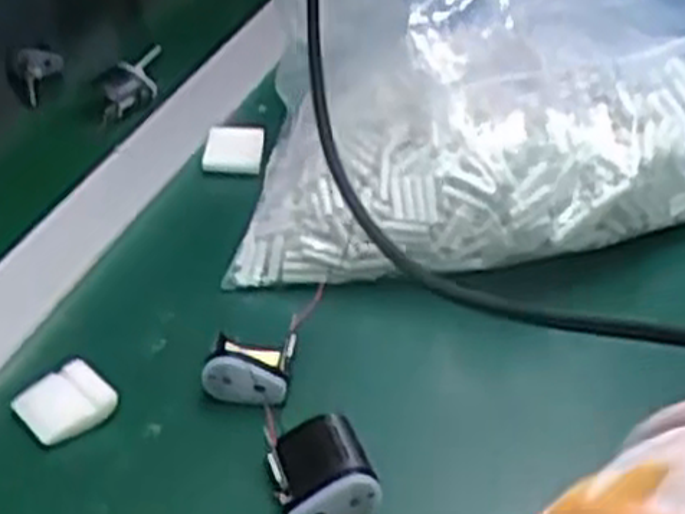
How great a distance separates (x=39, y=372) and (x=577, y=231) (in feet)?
0.85

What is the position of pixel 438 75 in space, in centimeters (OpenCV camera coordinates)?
(4.6, -8.8, 54.6)

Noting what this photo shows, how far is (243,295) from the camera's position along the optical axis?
1.804 ft

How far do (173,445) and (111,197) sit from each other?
62.5 cm

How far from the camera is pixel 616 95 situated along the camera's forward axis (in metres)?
0.56

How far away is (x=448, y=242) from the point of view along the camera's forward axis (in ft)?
1.74

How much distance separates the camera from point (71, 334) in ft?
1.67

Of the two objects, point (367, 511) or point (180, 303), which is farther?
point (180, 303)

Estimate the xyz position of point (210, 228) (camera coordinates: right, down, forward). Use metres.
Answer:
(-0.073, -0.016, 0.610)

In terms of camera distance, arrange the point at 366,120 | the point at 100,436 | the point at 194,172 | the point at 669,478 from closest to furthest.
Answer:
the point at 669,478
the point at 100,436
the point at 366,120
the point at 194,172

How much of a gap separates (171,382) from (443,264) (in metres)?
0.14

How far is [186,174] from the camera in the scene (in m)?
0.66

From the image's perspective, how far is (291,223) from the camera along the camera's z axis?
553mm

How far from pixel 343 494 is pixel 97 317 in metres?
0.18

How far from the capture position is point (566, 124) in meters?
0.53

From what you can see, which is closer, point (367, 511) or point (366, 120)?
point (367, 511)

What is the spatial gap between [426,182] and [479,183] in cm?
2.5

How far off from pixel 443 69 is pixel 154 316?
0.602ft

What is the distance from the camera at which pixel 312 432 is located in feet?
1.42

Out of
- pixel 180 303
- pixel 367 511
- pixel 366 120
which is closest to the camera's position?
pixel 367 511

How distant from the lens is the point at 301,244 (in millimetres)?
547

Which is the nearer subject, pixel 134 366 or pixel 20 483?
pixel 20 483

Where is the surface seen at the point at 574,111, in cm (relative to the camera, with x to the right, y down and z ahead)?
(11.2, -7.0, 54.8)
